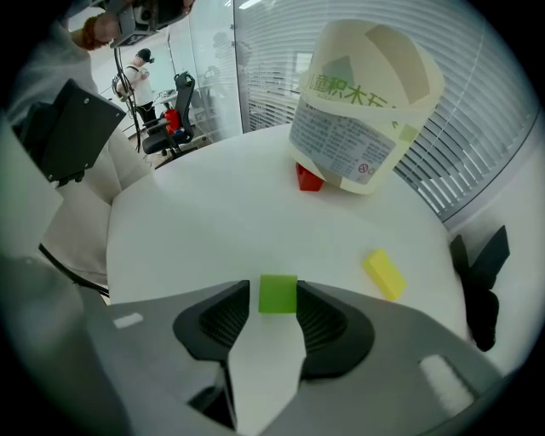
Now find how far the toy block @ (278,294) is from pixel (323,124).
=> 174mm.
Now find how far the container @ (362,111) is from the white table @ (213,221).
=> 204mm.
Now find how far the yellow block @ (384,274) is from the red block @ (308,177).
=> 157mm.
